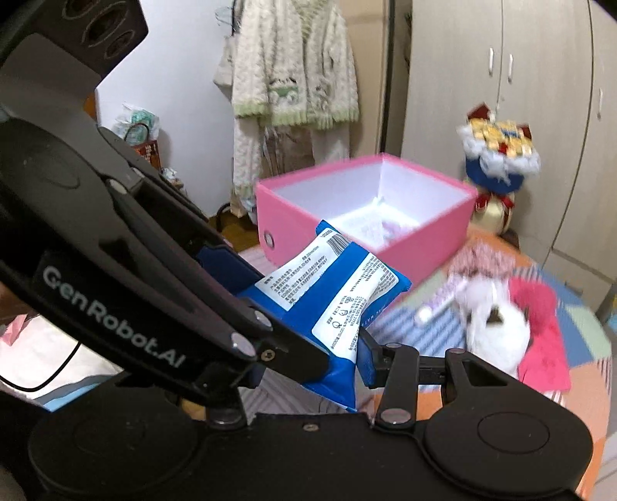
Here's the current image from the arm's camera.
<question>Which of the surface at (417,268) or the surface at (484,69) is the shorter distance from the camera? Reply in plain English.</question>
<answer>That's the surface at (417,268).</answer>
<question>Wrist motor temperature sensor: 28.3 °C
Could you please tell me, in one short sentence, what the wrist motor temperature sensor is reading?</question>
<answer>The wrist motor temperature sensor is reading 28.3 °C.</answer>
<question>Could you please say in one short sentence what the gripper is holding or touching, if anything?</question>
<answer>The gripper is holding a blue packet with white printed labels.</answer>
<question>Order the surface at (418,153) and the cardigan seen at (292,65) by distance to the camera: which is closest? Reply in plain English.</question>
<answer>It's the cardigan seen at (292,65).</answer>
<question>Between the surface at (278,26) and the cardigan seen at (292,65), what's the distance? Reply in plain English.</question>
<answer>Roughly 17.8 cm in a straight line.</answer>
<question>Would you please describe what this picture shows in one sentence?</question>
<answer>A black gripper is at work in a bedroom-like space, with an open pink box, soft items on a colourful patchwork cover, hanging knitwear and pale cabinets behind it.</answer>
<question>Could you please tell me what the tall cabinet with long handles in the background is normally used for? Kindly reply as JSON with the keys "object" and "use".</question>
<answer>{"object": "tall cabinet", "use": "storing clothes and other household items"}</answer>
